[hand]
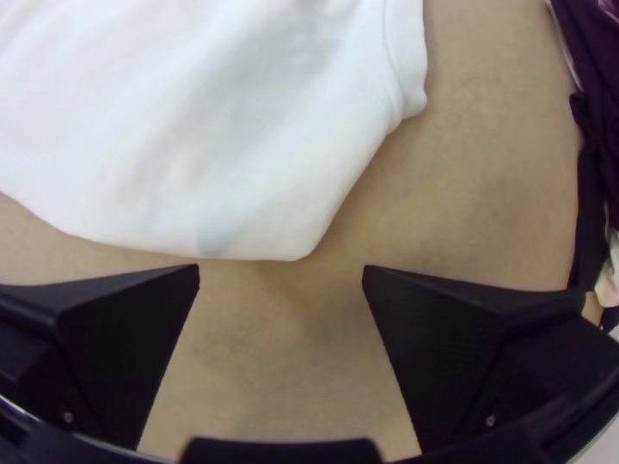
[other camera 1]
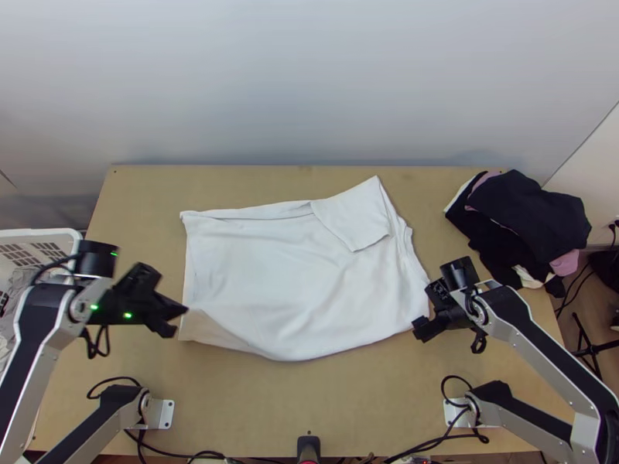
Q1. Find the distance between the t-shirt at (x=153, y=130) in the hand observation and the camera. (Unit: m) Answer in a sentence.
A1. The t-shirt at (x=153, y=130) in the hand observation sits 0.104m from the camera.

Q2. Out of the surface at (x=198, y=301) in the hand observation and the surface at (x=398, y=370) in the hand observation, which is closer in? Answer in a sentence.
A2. Comparing the surface at (x=198, y=301) in the hand observation with the surface at (x=398, y=370) in the hand observation, the nearer to the camera is the surface at (x=398, y=370) in the hand observation.

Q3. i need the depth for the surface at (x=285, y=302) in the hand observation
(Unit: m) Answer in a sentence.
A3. Seen from the camera, the surface at (x=285, y=302) in the hand observation lies at a depth of 0.145m.

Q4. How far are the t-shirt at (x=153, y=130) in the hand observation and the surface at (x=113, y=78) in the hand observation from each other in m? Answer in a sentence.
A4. The distance of the t-shirt at (x=153, y=130) in the hand observation from the surface at (x=113, y=78) in the hand observation is about 0.042m.

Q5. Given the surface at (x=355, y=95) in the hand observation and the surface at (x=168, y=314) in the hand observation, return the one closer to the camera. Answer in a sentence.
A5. In the depth comparison of the surface at (x=355, y=95) in the hand observation and the surface at (x=168, y=314) in the hand observation, the closer one is the surface at (x=168, y=314) in the hand observation.

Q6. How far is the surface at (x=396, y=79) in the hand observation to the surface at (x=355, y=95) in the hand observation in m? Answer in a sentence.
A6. The real-world distance between the surface at (x=396, y=79) in the hand observation and the surface at (x=355, y=95) in the hand observation is approximately 0.023m.

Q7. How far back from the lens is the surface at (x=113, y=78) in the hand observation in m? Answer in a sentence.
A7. The z-distance from the camera to the surface at (x=113, y=78) in the hand observation is 0.104m.

